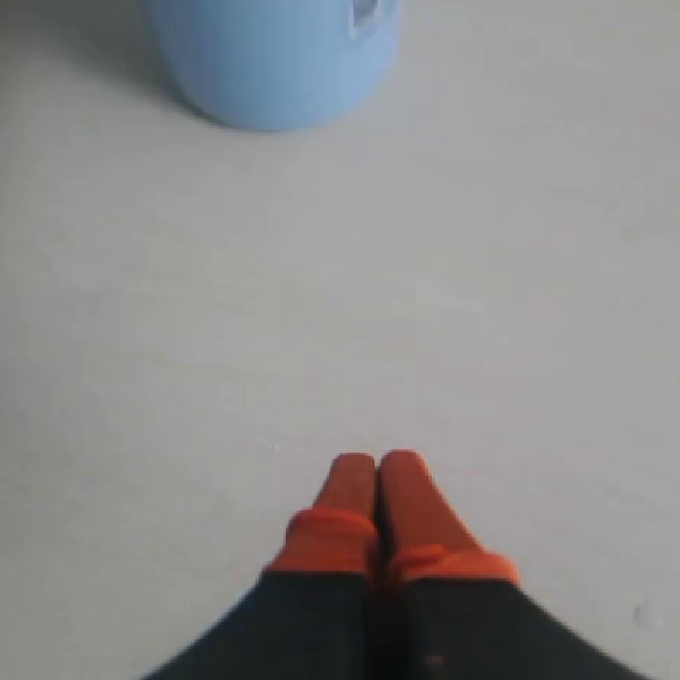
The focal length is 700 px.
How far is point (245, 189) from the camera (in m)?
0.240
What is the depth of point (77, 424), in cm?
21.1
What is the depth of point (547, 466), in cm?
20.7
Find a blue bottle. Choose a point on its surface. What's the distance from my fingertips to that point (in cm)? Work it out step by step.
Where the fingertips would meet: at (377, 509), depth: about 12.0 cm
Blue bottle: at (262, 64), depth: about 20.7 cm
Ahead = object depth - fingertip depth = 20.7 - 12.0 = 8.7 cm
Right of the fingertips: about -3.3 cm
Down from the fingertips: about -10.7 cm
Distance = sqrt(ahead^2 + right^2 + down^2) = sqrt(8.7^2 + (-3.3)^2 + (-10.7)^2) = 14.2 cm
